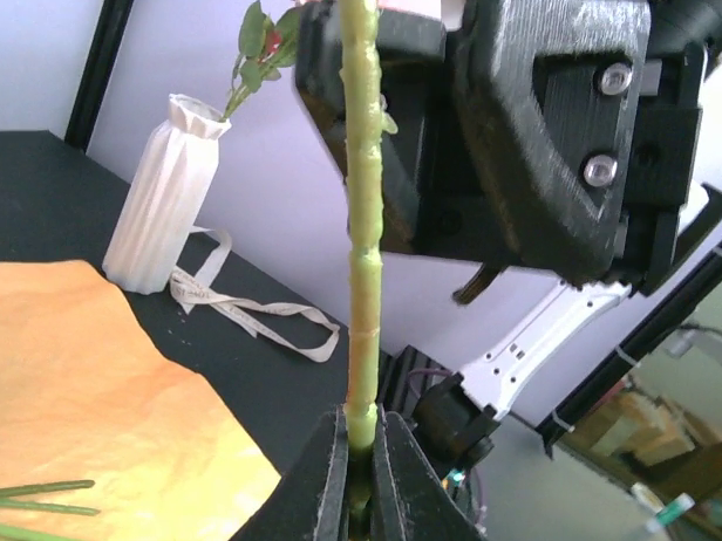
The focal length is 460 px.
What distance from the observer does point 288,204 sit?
0.809 m

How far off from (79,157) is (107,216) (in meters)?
0.182

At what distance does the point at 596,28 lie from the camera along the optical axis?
9.0 centimetres

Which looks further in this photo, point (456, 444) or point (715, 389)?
point (715, 389)

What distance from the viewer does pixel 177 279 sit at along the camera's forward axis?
2.066 ft

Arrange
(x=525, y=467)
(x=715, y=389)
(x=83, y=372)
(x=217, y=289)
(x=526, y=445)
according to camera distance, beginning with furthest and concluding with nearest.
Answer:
(x=715, y=389)
(x=526, y=445)
(x=525, y=467)
(x=217, y=289)
(x=83, y=372)

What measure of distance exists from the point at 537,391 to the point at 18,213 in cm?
83.8

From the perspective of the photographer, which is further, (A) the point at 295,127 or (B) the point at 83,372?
(A) the point at 295,127

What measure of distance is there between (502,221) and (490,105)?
0.038 meters

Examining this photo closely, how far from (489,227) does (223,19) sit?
771mm

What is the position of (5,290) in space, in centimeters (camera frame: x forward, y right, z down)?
(46.7, -36.7, 2.1)

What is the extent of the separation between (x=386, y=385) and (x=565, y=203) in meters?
0.644

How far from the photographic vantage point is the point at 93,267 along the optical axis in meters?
0.567

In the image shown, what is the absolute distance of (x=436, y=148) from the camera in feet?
0.446

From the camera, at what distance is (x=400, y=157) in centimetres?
13.0

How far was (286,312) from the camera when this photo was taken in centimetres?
71.3

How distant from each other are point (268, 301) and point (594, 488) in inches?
24.97

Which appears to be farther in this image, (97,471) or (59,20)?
(59,20)

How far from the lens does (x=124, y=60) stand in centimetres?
79.5

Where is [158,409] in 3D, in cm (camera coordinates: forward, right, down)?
(43.1, -19.2, 13.2)

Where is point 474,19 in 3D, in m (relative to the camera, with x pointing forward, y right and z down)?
(0.071, 0.017, -0.038)

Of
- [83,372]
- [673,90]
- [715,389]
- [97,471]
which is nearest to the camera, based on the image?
[673,90]

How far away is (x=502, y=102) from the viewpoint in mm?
72
